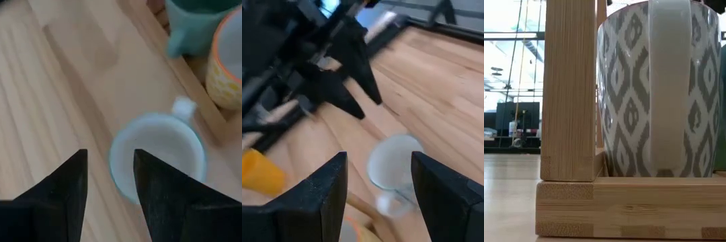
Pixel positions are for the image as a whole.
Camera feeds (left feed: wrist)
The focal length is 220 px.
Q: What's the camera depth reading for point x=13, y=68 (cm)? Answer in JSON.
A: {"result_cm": 39.8}
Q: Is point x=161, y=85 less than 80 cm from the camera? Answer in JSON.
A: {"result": true}
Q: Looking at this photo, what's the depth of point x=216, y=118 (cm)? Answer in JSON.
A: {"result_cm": 28.6}
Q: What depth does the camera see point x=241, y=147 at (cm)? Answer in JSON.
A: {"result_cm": 28.4}
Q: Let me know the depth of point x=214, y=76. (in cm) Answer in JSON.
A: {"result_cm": 22.5}
